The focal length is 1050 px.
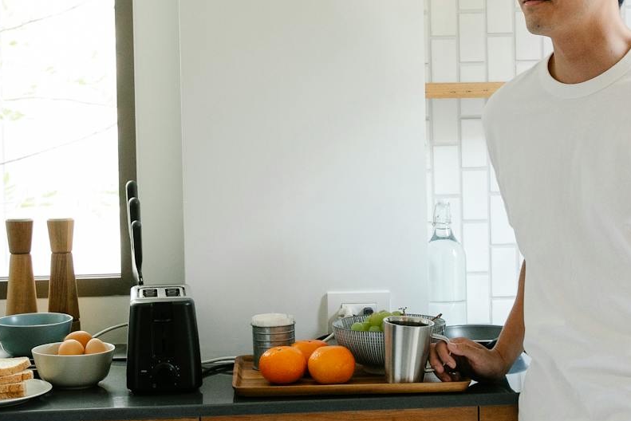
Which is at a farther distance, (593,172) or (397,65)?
(397,65)

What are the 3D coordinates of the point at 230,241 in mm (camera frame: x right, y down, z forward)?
(-210, 76, 2611)

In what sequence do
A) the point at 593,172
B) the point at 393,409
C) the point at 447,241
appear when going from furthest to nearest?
the point at 447,241
the point at 393,409
the point at 593,172

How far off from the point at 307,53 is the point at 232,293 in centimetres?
62

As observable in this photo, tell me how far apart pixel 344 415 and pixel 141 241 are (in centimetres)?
83

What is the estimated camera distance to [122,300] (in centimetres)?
292

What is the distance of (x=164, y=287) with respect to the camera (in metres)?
2.48

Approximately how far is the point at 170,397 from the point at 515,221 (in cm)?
82

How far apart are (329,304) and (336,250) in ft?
0.45

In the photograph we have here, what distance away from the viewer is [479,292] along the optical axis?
9.72ft

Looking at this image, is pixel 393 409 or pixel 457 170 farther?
pixel 457 170

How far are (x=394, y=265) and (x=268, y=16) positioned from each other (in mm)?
696

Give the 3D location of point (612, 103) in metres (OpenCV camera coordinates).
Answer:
(0.51, -0.19, 1.81)

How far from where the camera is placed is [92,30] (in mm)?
2918

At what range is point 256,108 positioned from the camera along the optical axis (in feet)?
8.48

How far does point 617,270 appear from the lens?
5.94ft

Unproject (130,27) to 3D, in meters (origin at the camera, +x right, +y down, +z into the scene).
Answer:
(-0.52, -0.51, 2.89)

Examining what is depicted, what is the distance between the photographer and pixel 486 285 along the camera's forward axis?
2.97 meters

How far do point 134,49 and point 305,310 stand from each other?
86cm

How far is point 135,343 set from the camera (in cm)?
228

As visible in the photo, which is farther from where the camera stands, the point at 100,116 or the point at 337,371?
the point at 100,116

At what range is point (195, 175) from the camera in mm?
2593

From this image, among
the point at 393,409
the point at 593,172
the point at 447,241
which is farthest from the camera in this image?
the point at 447,241
